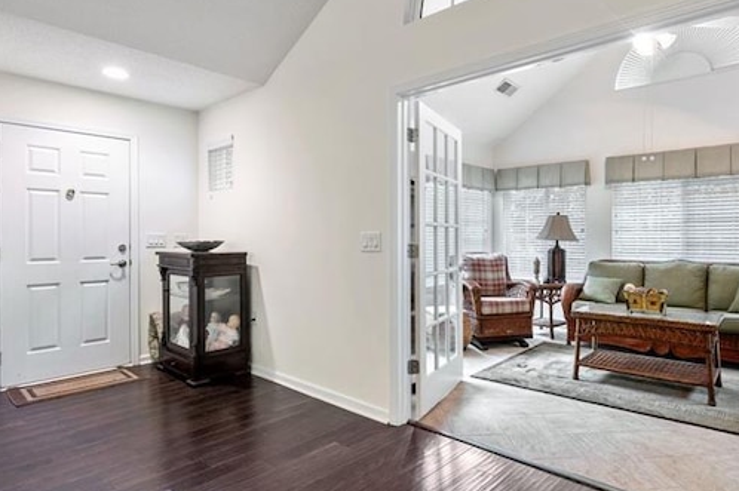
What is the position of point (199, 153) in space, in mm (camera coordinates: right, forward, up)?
(-1634, 4658, 896)

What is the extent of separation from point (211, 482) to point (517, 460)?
148 centimetres

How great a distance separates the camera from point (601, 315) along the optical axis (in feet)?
11.9

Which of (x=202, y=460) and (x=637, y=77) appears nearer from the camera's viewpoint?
(x=202, y=460)

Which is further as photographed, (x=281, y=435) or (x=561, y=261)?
(x=561, y=261)

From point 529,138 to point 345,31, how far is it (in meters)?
3.81

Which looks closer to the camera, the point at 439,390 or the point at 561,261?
the point at 439,390

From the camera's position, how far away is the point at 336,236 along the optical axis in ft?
10.7

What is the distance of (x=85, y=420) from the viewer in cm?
306

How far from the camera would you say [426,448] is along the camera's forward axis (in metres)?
2.58

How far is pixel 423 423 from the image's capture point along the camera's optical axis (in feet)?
9.47

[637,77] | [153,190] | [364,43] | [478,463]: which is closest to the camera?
[478,463]

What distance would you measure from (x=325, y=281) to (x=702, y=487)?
7.71ft

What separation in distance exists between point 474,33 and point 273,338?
2681 millimetres

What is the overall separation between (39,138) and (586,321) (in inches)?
177

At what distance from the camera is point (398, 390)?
2877 millimetres

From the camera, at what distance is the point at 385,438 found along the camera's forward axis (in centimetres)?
271

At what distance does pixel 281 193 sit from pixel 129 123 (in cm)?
164

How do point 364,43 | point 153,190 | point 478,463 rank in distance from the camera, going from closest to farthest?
point 478,463, point 364,43, point 153,190

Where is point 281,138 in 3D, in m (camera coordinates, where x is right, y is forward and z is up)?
(-0.68, 3.70, 0.83)

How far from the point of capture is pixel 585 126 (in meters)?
5.65

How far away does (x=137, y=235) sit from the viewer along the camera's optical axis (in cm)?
430

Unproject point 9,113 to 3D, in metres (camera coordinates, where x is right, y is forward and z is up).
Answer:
(-2.65, 3.62, 0.98)
